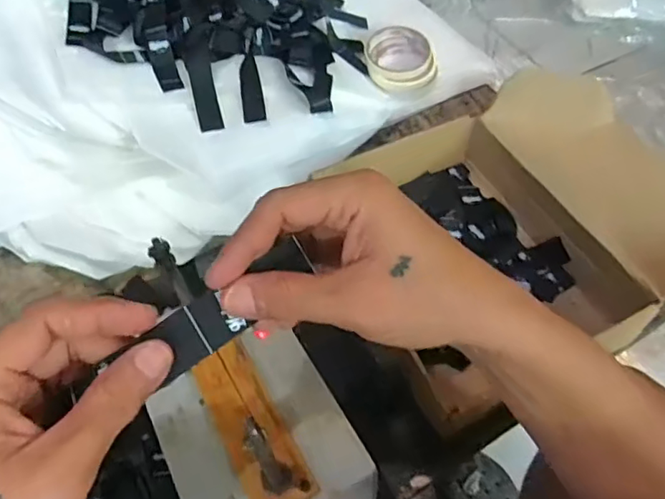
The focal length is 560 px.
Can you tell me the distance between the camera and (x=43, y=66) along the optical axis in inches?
20.62

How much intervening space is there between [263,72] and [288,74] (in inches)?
1.53

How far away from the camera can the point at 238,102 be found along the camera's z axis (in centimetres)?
58.3

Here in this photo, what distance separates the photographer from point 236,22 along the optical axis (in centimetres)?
63.3

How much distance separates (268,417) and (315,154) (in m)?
0.322

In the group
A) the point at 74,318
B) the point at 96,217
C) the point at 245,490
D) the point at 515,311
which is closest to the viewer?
the point at 74,318

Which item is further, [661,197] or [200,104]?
[661,197]

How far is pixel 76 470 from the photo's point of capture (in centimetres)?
21.8

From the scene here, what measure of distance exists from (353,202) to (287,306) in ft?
0.180

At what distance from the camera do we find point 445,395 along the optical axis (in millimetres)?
440

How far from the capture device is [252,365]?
40.3 centimetres

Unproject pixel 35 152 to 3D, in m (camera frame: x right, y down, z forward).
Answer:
(-0.310, -0.102, 0.551)

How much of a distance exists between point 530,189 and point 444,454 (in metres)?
0.421

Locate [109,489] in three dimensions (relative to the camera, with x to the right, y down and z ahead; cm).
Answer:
(-17.9, 18.8, 45.8)

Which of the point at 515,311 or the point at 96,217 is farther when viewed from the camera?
the point at 96,217

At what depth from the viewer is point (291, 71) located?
0.621m

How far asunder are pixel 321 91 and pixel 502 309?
1.399 ft

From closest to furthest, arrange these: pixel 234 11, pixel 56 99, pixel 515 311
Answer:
pixel 515 311
pixel 56 99
pixel 234 11

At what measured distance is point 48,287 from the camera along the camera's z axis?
1.923ft

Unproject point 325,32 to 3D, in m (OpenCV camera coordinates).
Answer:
(-0.010, -0.276, 0.675)

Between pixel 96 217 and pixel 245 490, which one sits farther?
pixel 96 217

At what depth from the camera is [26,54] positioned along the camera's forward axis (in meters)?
0.526

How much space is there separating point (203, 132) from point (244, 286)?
0.355 metres
